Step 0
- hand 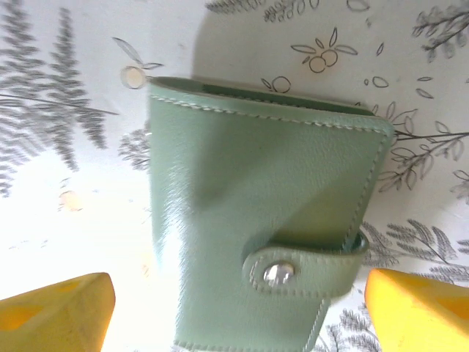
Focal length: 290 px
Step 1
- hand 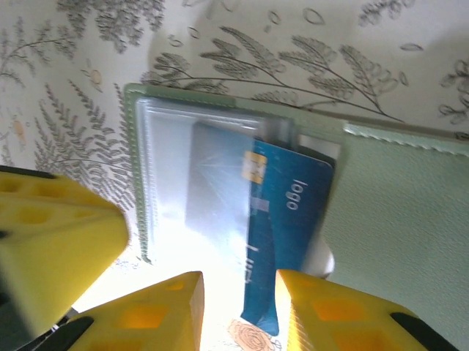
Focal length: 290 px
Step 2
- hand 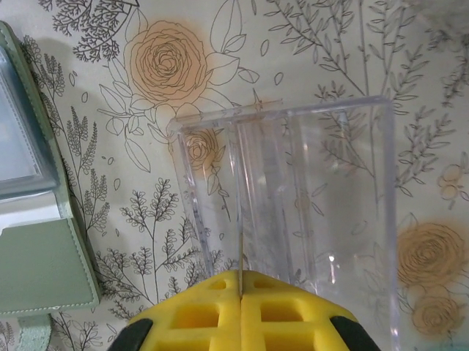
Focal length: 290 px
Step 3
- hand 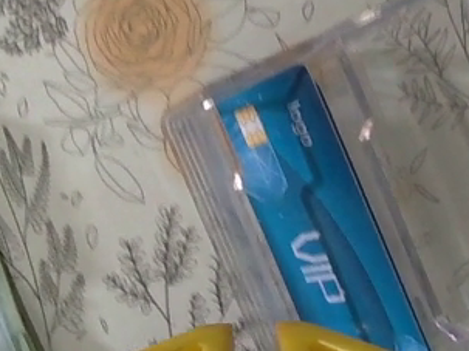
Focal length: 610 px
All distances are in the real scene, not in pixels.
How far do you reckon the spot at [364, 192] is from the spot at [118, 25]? distance from the spot at [364, 192] to the spot at [118, 25] is roughly 9.9 centimeters
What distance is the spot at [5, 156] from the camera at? Seen from the camera, the spot at [5, 156] lies at a depth of 20.0 centimeters.
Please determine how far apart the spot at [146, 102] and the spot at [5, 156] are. The distance separating the spot at [146, 102] and the spot at [5, 156] is roughly 5.0 centimeters.
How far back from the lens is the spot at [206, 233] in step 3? The depth at the spot at [206, 233] in step 3 is 20.0 centimeters.
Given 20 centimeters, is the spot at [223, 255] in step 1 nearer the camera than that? Yes.
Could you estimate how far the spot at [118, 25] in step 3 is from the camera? The spot at [118, 25] in step 3 lies at roughly 19.5 centimeters from the camera.
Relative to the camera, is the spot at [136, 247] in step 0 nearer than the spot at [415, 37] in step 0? No.
